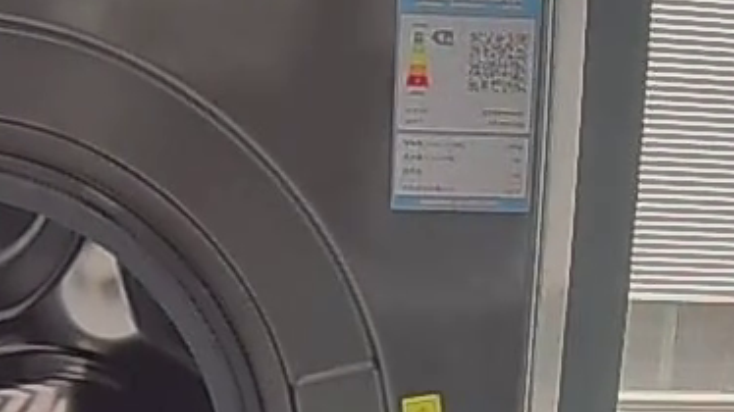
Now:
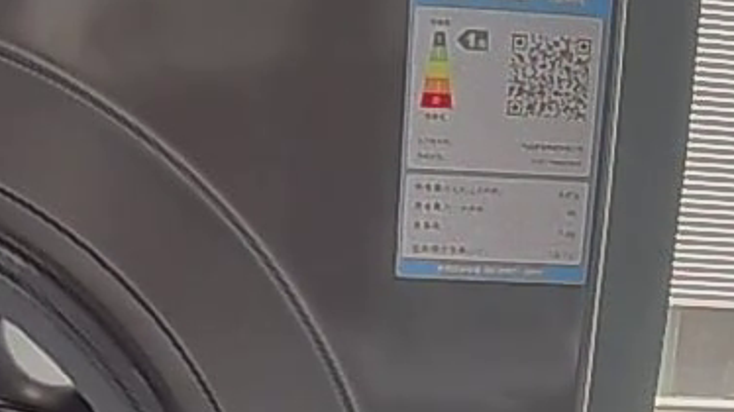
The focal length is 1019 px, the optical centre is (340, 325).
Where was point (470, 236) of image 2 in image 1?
[444, 178]
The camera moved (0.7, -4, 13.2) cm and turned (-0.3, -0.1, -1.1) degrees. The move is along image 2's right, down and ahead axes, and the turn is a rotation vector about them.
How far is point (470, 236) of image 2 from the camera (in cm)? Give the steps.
Match in image 1: (444, 178)
Lens distortion: small
Corrected for the turn = (444, 178) rotated by (0.3, 0.1, 1.1) degrees = (449, 175)
Parallax in y = 175 - 236 = -61 px
Pixels from centre = 175 - 325 = -150 px
Depth = (focal length * move down - pixels from centre * move ahead) / parallax = (1019 * (-4) - (-150) * 13.2) / (-61) = (-4076 - (-1980)) / (-61) = -2096 / (-61) = 34.4 cm
